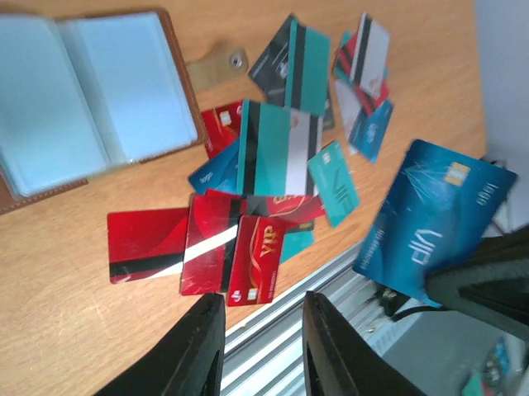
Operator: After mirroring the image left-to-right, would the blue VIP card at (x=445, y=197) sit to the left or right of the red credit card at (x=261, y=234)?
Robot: left
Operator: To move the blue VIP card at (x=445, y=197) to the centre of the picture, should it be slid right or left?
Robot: left
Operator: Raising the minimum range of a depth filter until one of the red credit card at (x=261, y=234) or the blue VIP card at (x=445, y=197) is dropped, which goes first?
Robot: the blue VIP card
